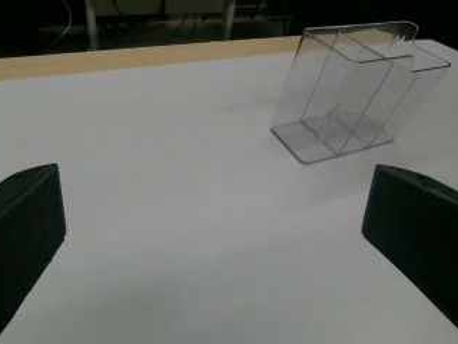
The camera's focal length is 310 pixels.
* **the organiser width:** 0.159 m.
* **the organiser distance to camera:** 0.235 m.
